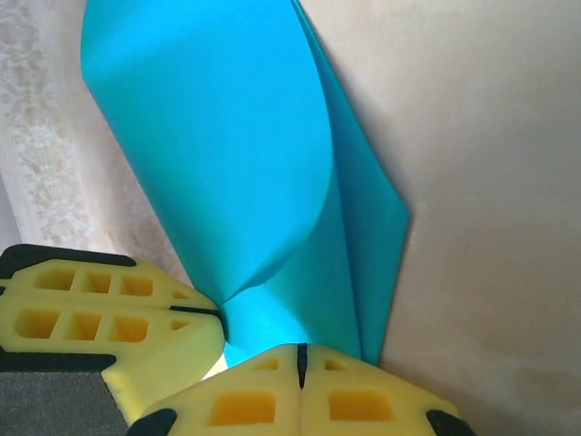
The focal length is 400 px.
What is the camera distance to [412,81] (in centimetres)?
6.1

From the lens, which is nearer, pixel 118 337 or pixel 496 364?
pixel 496 364

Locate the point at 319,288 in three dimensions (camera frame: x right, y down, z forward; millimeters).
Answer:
(6, 15, 87)

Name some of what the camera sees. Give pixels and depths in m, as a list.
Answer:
- paper (230, 141): 0.096 m

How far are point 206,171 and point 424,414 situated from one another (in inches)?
3.05

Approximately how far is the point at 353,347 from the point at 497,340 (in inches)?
1.23

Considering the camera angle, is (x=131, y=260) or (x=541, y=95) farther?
(x=131, y=260)

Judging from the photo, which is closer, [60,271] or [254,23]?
[254,23]

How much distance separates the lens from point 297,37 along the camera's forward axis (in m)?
0.07

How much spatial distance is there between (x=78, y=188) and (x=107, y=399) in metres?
0.17

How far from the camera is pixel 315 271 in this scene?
86 millimetres

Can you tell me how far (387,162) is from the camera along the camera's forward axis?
0.225 ft

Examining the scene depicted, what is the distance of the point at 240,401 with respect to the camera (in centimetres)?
7.2

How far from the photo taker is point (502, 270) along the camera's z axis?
5.8 cm

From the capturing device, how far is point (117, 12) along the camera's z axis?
108 millimetres

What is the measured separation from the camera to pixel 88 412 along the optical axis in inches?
4.22

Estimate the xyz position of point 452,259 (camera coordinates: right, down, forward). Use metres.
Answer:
(0.026, 0.007, 0.064)

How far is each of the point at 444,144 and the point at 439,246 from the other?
0.02m
